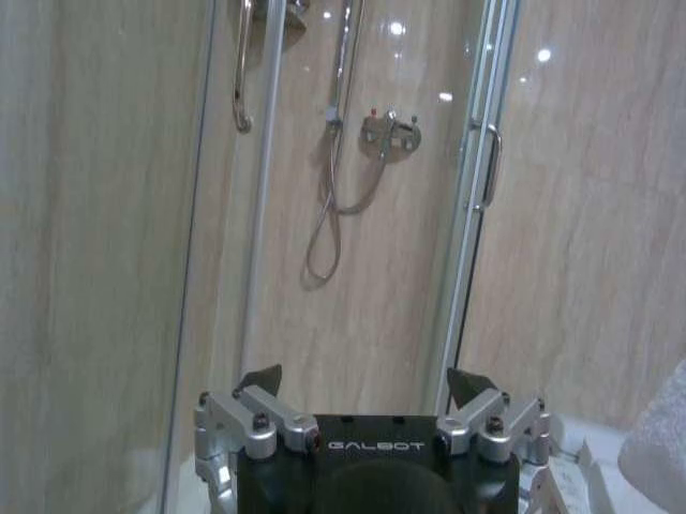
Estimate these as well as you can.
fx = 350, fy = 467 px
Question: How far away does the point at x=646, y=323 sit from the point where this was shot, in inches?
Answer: The point at x=646, y=323 sits about 48.0in away.

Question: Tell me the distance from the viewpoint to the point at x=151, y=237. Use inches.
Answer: I'd estimate 34.3in.

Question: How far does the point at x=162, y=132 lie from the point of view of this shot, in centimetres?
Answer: The point at x=162, y=132 sits about 87.3cm away.

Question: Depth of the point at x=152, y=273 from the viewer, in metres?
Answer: 0.862m from the camera.

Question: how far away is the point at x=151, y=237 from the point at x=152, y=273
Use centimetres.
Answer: They're about 6.9cm apart.

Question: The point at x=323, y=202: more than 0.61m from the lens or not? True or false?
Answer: True.

